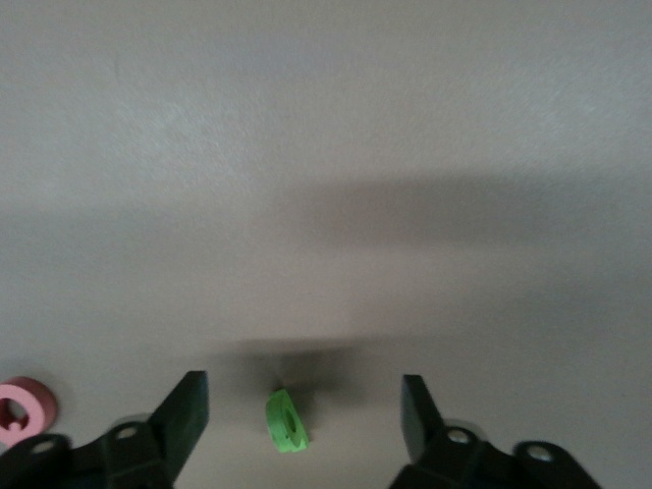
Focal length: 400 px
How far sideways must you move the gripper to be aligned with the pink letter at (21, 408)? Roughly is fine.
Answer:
14cm left
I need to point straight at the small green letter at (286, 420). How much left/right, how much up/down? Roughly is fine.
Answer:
1cm left and 2cm down
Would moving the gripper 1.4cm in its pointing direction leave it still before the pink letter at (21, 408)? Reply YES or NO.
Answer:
YES
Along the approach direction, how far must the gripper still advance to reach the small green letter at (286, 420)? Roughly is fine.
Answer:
2cm
